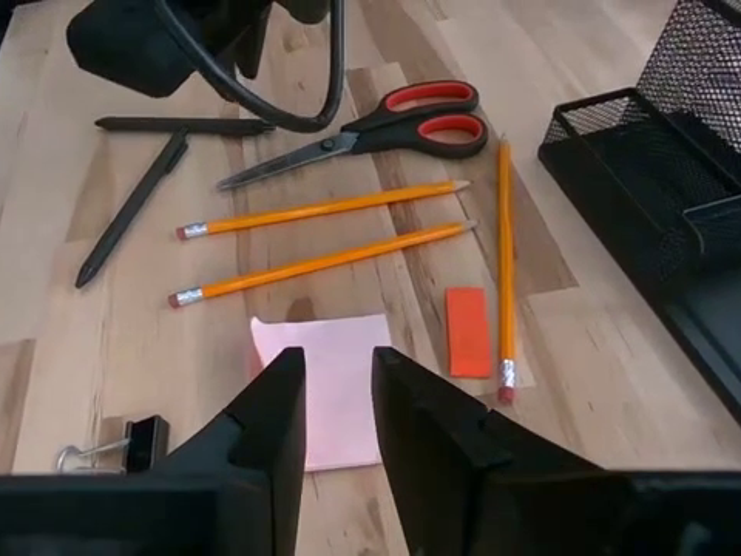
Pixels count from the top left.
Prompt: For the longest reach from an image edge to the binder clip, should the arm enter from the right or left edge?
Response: Right.

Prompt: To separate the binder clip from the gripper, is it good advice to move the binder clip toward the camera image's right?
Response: No.

